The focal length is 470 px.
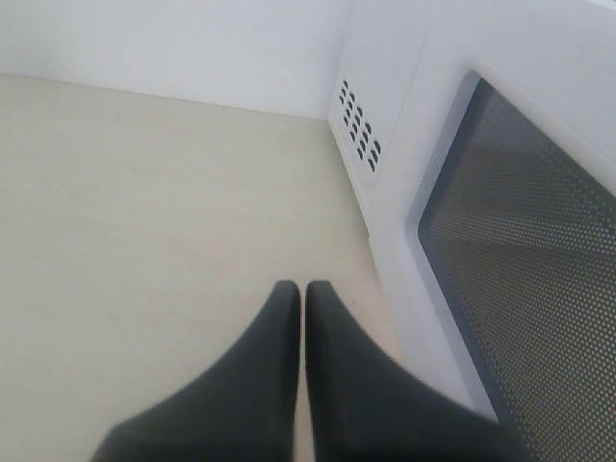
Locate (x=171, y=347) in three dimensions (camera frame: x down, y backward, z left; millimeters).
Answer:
(93, -321, 91)

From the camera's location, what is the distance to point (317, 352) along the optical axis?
8.4 centimetres

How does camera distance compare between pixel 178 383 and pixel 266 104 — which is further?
pixel 266 104

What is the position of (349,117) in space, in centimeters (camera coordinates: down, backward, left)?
(-10.6, -54.9, -5.1)

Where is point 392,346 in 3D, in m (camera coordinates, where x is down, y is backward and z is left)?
(0.103, -0.357, -0.065)

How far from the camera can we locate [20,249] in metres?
0.369

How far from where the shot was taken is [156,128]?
57.2 cm

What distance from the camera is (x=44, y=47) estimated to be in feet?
1.925

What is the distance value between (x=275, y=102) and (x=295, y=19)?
11.3 cm

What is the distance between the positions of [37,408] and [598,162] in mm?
308

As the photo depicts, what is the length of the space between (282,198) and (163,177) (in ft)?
0.408

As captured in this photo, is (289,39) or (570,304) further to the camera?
(289,39)

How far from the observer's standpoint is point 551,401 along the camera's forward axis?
209mm

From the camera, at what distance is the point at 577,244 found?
0.667ft

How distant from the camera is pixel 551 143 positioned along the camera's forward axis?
0.709 feet

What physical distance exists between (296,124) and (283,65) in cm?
8.1

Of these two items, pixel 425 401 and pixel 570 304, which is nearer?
pixel 425 401

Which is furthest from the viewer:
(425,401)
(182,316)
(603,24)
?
(182,316)

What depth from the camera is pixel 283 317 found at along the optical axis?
94 mm

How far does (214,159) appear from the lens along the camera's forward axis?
0.539 meters

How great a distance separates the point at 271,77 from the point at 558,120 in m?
0.471

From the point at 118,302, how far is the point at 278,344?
295 mm

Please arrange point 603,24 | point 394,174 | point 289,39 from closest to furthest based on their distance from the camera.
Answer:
1. point 603,24
2. point 394,174
3. point 289,39
